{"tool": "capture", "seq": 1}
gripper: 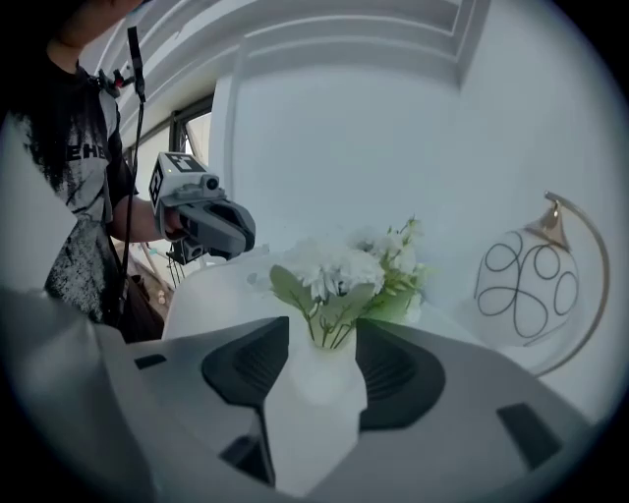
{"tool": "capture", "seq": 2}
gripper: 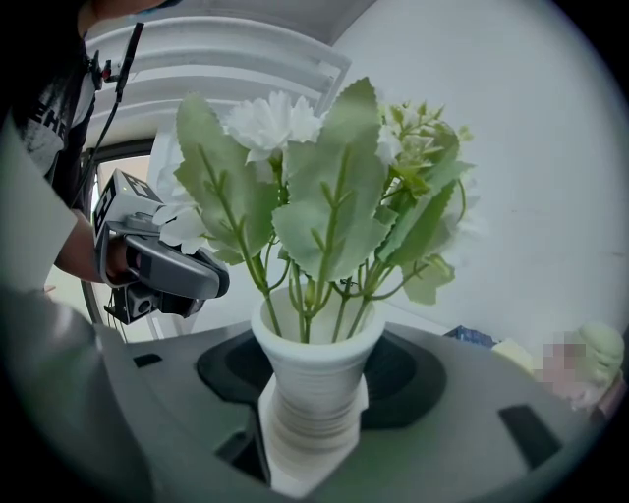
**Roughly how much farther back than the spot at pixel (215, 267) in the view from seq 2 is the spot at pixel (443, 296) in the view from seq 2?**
8 inches

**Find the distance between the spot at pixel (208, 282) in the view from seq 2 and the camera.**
4 inches

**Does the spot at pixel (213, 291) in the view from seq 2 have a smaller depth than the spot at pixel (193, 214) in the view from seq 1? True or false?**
true

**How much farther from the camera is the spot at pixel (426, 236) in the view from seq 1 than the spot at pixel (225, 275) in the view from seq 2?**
14 inches

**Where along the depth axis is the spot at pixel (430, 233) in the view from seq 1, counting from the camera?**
18 inches

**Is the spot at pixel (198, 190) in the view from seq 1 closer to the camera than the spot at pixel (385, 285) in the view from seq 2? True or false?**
true

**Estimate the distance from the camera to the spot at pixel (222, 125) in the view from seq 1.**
19 inches

